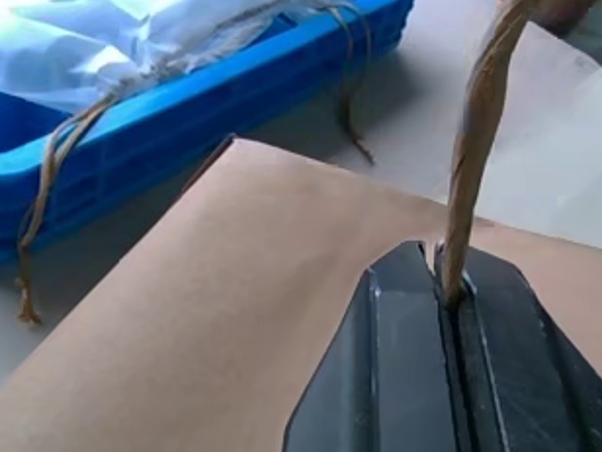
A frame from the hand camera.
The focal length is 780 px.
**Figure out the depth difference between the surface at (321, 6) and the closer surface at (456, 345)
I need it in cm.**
40.0 cm.

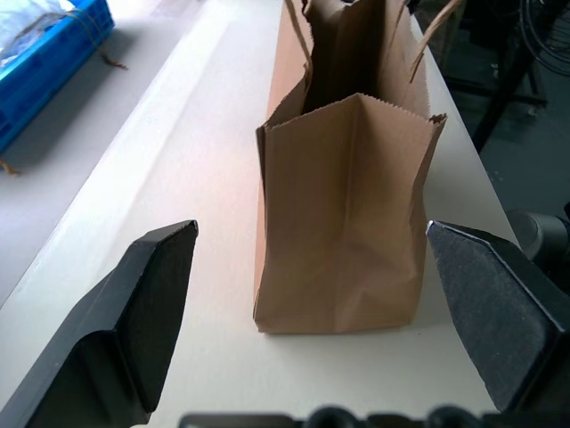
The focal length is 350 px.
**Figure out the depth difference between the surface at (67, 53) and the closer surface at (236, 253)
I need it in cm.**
14.4 cm.

